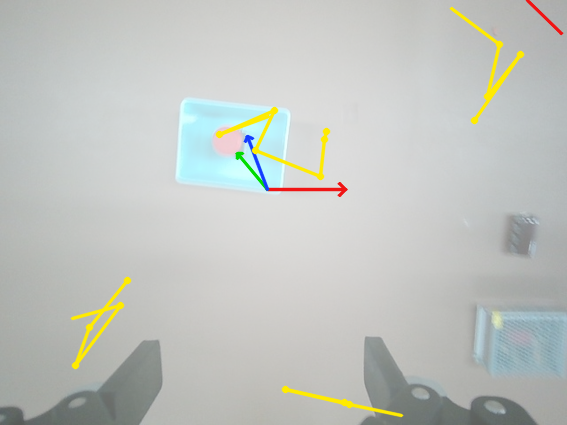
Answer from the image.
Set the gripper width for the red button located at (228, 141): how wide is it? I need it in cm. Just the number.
3.8
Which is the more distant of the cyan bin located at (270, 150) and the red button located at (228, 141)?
cyan bin
